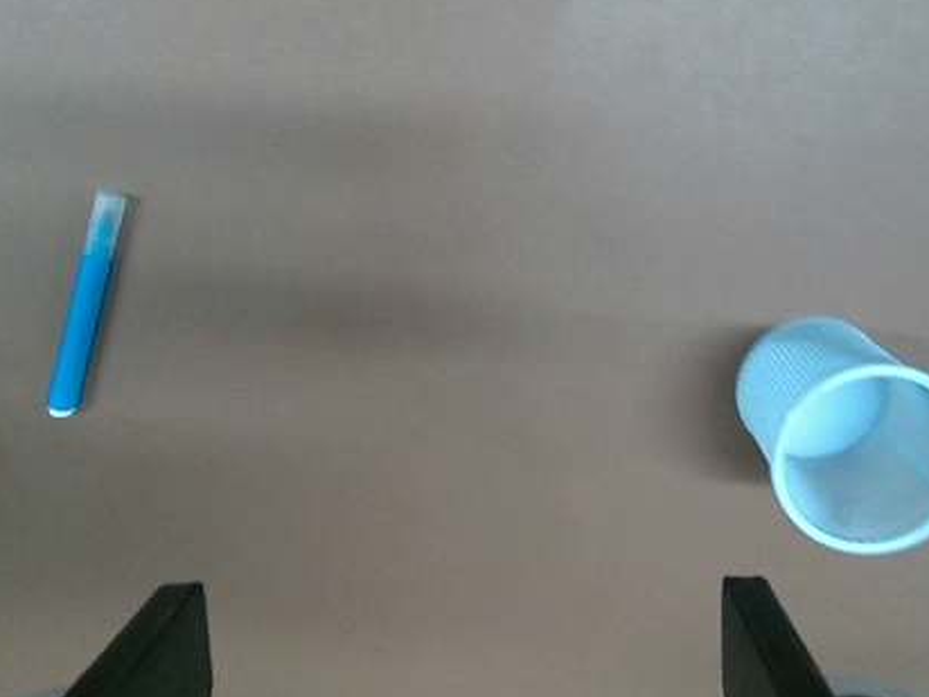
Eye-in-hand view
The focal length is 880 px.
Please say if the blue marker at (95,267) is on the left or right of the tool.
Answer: Left, judging by the image.
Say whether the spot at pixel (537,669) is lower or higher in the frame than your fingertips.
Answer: In the frame, the spot at pixel (537,669) appears lower than the fingertips.
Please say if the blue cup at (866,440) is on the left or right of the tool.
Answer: Right, judging by the image.
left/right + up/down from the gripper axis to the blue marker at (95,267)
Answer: Go 0.216 m to the left and 0.029 m up.
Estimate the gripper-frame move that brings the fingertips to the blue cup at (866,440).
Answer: The fingertips will meet the blue cup at (866,440) after a gripper-frame move of 0.199 m to the right, 0.065 m down and 0.300 m forward.
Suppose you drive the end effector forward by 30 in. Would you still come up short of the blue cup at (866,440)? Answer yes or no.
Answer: No.
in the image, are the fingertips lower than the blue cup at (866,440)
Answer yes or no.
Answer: Yes.
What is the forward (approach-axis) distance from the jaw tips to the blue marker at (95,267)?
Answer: Roughly 0.309 m ahead of the tips.
